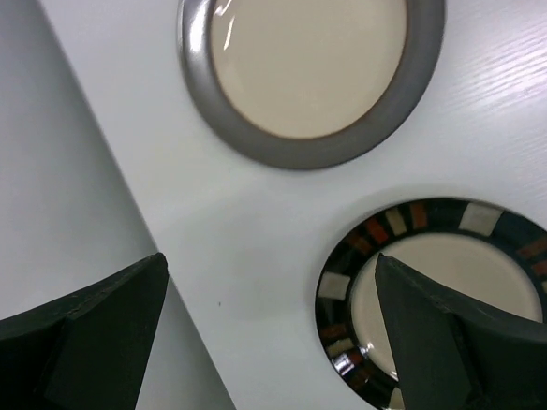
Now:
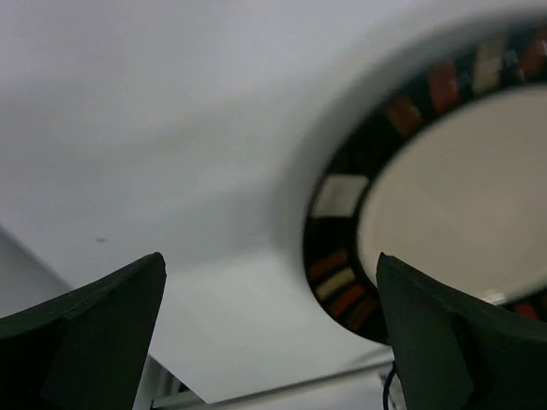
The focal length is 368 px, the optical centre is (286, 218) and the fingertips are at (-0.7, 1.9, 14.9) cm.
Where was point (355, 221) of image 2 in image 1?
[347, 303]
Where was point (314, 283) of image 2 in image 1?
[325, 343]
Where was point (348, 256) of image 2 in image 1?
[347, 330]
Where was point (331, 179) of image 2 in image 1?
[328, 274]
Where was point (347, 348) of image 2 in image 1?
out of view
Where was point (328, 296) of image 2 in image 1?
[335, 356]
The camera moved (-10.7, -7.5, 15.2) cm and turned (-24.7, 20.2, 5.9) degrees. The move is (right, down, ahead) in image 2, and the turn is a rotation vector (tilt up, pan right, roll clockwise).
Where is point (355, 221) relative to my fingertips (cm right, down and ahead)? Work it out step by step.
In image 1: (347, 303)
Lens distortion: small
With the camera's turn undone = (347, 303) rotated by (24.7, -20.2, -5.9) degrees = (214, 141)
Shift in x = 214 - 355 = -141 px
Pixels from centre = 214 - 286 = -72 px
Depth = (focal length · move right - pixels from centre · move ahead) / shift = (368 · (-10.7) - (-72) · 15.2) / (-141) = (-3937.6 - (-1094.4)) / (-141) = -2843.2 / (-141) = 20.2 cm
Right of the camera = (x - centre x) · depth / focal length = (355 - 286) · 20.2 / 368 = 3.8 cm
Down from the camera = (y - centre y) · depth / focal length = (221 - 218) · 20.2 / 368 = 0.2 cm
Offset = (right, down, depth) - fingertips = (3.8, 0.2, 20.2) - (-0.7, 1.9, 14.9) = (4.5, -1.7, 5.3) cm
Between the fingers? no
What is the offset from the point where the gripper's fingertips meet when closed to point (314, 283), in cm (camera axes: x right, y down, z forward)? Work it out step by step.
In image 1: (325, 343)
Lens distortion: small
With the camera's turn undone = (325, 343) rotated by (24.7, -20.2, -5.9) degrees = (197, 182)
Shift in x = 197 - 314 = -117 px
Pixels from centre = 197 - 286 = -89 px
Depth = (focal length · move right - pixels from centre · move ahead) / shift = (368 · (-10.7) - (-89) · 15.2) / (-117) = (-3937.6 - (-1352.8)) / (-117) = -2584.8 / (-117) = 22.1 cm
Right of the camera = (x - centre x) · depth / focal length = (314 - 286) · 22.1 / 368 = 1.7 cm
Down from the camera = (y - centre y) · depth / focal length = (283 - 218) · 22.1 / 368 = 3.9 cm
Offset = (right, down, depth) - fingertips = (1.7, 3.9, 22.1) - (-0.7, 1.9, 14.9) = (2.4, 2.0, 7.2) cm
Between the fingers? no
